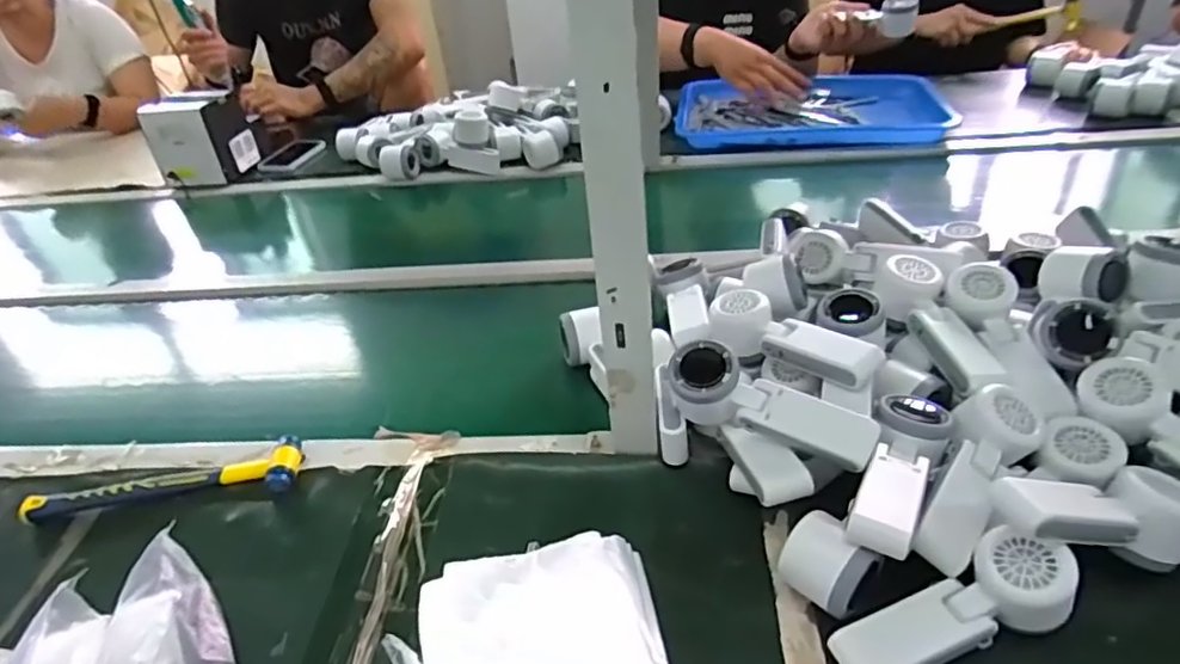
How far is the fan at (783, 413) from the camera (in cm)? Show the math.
Endpoints: (660, 370), (879, 436)
True size ≈ 18.3 cm
Size in pixels = √((879 − 660)² + (436 − 370)²) = 229 px
Focal length ≈ 690 px
Depth = focal length × true size / size in pixels = 690 × 18.3 / 229 = 55.1 cm
